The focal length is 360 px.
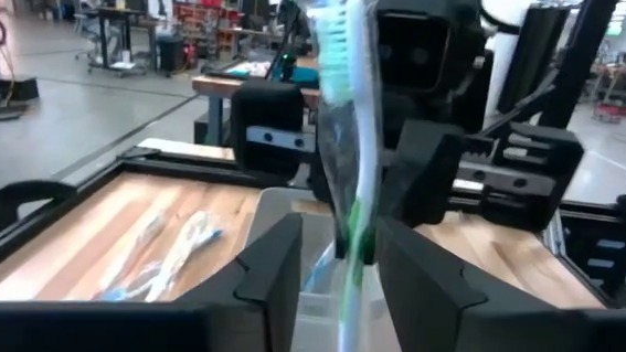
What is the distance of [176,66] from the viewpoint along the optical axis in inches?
211.96

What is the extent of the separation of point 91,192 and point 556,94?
805 mm

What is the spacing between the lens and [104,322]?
0.111 ft

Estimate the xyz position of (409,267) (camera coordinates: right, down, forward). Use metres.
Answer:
(0.021, 0.020, 0.080)

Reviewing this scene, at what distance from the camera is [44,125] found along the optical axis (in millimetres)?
3475

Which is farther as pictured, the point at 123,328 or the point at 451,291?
the point at 451,291

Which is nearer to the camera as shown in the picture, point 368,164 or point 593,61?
point 368,164

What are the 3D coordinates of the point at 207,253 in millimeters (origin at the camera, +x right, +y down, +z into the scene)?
(-143, 104, 481)

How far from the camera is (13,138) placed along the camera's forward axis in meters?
3.096

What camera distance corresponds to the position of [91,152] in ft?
9.796

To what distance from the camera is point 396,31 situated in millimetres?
185

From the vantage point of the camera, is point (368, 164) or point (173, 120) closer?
point (368, 164)

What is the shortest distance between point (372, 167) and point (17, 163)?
340.4 centimetres

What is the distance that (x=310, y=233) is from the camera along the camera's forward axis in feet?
1.638

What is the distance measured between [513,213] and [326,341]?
21.5 centimetres

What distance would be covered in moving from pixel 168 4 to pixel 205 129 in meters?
3.832

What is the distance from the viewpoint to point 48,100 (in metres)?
4.204
